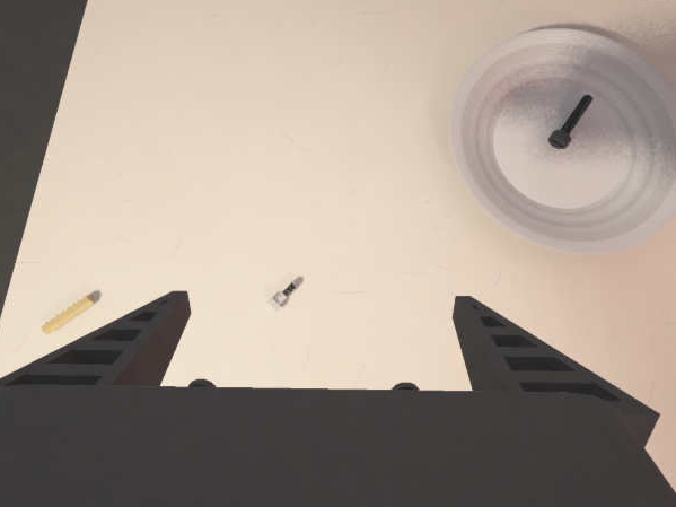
To face the bolt @ (561, 134) head-on, the hand should translate 17 centimeters to the right and 0 centimeters up.
With the gripper as reference, the driver bit @ (68, 314) sits to the left.
Measured from the camera, the driver bit @ (68, 314) is 31 centimeters away.
For the jaws to reach the point at (298, 94), they need to travel 3 centimeters to the left, 2 centimeters up and 27 centimeters forward.
